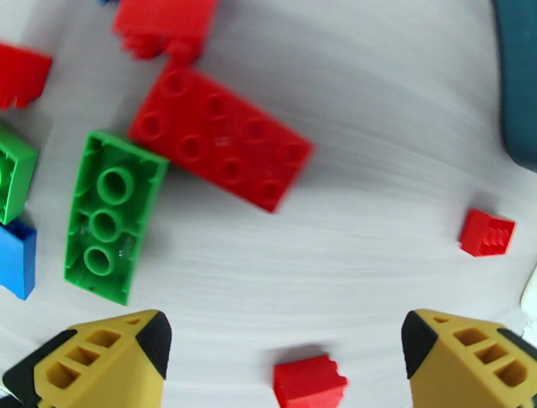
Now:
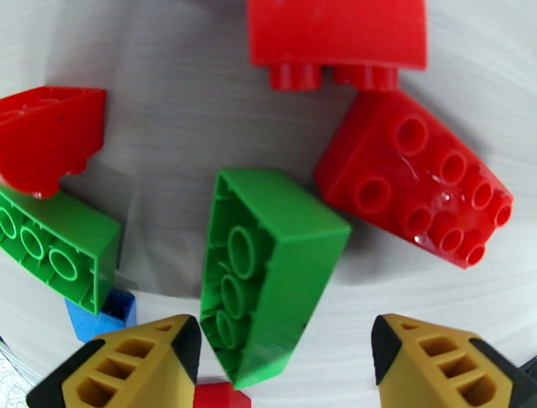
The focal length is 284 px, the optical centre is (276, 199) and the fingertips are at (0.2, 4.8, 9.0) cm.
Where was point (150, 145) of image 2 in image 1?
[68, 97]
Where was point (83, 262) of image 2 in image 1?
[7, 171]
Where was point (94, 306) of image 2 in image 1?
[5, 213]
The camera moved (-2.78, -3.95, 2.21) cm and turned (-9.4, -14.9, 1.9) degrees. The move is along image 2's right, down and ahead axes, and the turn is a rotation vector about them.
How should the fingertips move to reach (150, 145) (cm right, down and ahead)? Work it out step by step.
Match in image 1: (68, 97)
Lens distortion: too large to triangulate
Depth by eye ≈ 7.5 cm
Right of the camera ≈ -3.7 cm
Down from the camera ≈ -1.5 cm
From the fingertips = (right, down, depth) - fingertips = (-3.7, -1.5, 7.5) - (0.2, 4.8, 9.0) = (-3.9, -6.3, -1.5) cm
If I closed now, would that point be between the fingertips? no
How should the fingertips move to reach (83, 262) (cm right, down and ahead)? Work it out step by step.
Match in image 1: (7, 171)
Lens distortion: too large to triangulate
Depth by eye ≈ 7.3 cm
Right of the camera ≈ -6.3 cm
Down from the camera ≈ 2.1 cm
From the fingertips = (right, down, depth) - fingertips = (-6.3, 2.1, 7.3) - (0.2, 4.8, 9.0) = (-6.5, -2.7, -1.7) cm
If I closed now, would that point be between the fingertips? no
